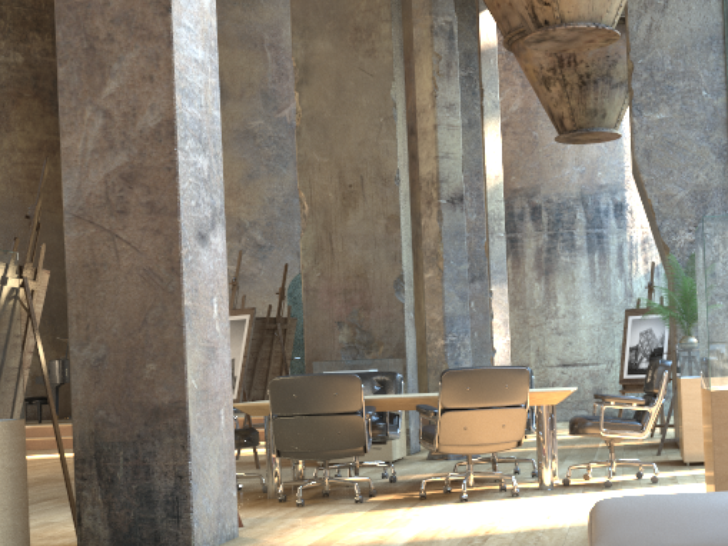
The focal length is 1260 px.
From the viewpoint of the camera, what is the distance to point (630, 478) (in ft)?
30.4

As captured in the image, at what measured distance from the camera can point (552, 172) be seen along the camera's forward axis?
1942 cm

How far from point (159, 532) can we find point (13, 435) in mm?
850

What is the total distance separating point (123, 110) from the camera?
6494 mm

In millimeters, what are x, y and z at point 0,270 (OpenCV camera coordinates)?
(-15403, -23, 55041)

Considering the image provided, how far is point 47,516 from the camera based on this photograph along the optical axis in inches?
338

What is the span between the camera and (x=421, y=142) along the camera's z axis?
12.5 metres

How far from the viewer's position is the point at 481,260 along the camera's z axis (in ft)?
46.4

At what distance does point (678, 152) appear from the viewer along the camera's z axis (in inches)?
481

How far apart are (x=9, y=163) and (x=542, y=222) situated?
9.15 m

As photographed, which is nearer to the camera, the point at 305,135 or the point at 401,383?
the point at 401,383

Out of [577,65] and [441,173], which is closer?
[441,173]

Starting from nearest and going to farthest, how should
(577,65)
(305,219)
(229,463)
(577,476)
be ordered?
(229,463)
(577,476)
(305,219)
(577,65)

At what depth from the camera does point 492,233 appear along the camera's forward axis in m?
16.9

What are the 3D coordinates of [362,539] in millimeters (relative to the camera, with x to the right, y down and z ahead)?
(-8, 1403, 6550)

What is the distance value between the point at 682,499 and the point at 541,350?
16.2 m

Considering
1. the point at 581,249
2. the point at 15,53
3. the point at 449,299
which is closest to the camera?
the point at 449,299

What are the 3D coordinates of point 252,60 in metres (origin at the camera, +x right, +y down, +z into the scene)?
(-1.78, -3.40, 20.79)

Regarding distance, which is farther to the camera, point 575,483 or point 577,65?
point 577,65

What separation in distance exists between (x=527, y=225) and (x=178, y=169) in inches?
531

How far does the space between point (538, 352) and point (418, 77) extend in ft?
25.3

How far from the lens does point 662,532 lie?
10.0ft

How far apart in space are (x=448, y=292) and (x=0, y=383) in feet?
152
